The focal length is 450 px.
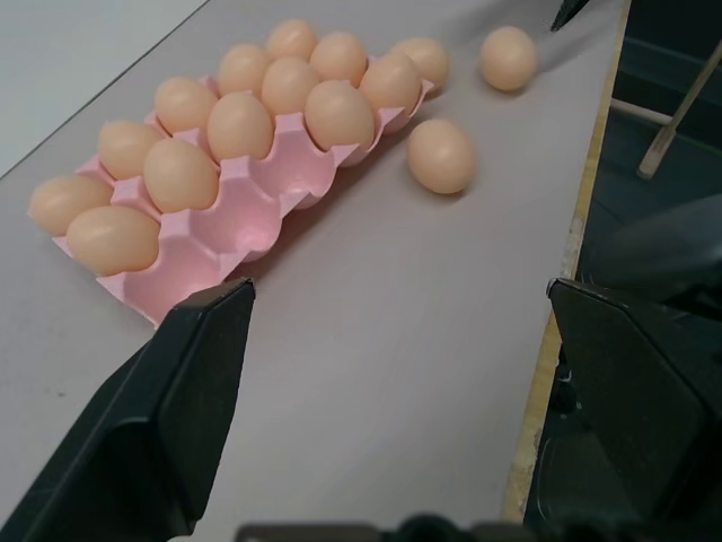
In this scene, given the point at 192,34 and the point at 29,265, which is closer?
the point at 29,265

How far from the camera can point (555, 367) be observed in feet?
0.694

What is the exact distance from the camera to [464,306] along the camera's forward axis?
23.1 cm

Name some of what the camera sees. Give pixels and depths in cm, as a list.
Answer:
- carton [241, 215]: 25.0 cm

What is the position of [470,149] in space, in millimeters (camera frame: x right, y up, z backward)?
(63, 72, -258)

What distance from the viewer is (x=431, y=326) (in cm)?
22.5

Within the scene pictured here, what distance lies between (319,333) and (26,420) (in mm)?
147

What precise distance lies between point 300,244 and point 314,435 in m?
0.109

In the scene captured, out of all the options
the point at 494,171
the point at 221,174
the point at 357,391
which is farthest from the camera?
the point at 494,171

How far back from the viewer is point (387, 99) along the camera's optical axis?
276 millimetres

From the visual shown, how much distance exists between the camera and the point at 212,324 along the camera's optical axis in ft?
0.246

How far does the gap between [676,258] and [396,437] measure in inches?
13.36

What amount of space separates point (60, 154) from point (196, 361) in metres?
0.332

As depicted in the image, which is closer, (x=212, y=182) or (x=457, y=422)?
(x=457, y=422)

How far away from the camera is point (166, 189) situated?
237mm

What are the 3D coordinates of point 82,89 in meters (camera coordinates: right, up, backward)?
(-0.228, 0.150, -0.359)

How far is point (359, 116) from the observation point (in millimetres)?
257

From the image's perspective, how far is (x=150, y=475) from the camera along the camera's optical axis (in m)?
0.061
